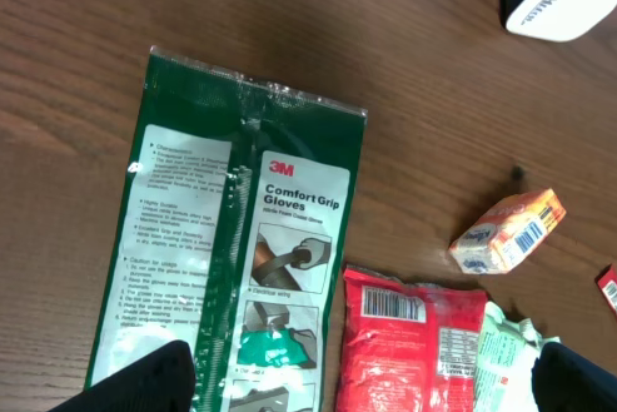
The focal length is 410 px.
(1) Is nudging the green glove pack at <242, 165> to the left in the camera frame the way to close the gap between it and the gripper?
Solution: no
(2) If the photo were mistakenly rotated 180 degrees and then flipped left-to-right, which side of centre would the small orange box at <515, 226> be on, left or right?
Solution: right
